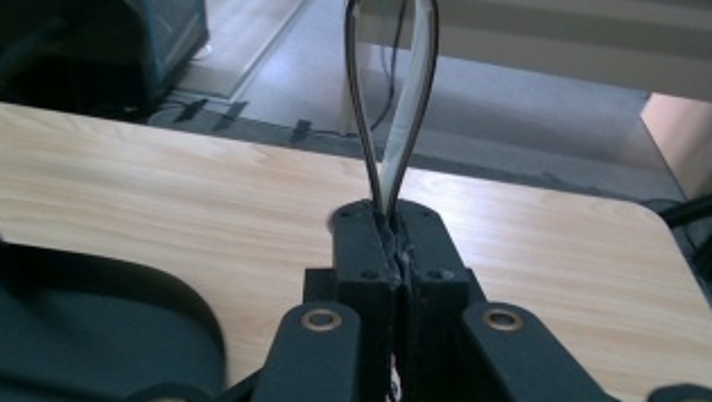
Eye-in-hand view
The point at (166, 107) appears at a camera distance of 172.4 cm.
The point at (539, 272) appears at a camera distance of 35.5 cm.
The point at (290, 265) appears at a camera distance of 33.5 cm.
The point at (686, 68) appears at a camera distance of 136.9 cm.
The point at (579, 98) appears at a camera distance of 214.7 cm.
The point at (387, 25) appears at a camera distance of 140.2 cm.
